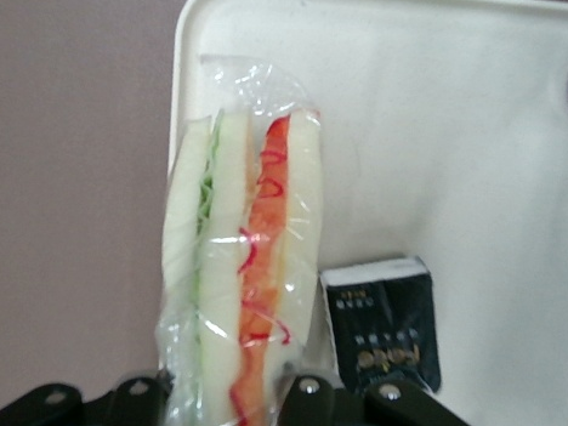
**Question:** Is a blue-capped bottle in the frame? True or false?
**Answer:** false

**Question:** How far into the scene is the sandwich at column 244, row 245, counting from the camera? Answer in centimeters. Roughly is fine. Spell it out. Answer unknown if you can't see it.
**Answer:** fourteen centimetres

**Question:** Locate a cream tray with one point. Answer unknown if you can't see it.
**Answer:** column 444, row 124

